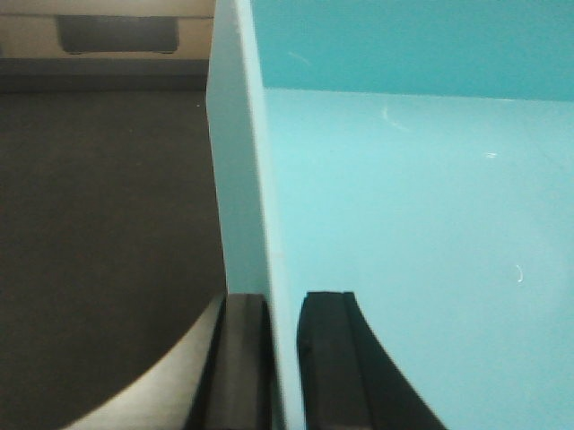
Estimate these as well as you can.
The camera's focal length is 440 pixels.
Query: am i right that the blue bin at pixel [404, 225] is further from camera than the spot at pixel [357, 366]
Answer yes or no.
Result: yes
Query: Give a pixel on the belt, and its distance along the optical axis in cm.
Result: I can't see the belt here.
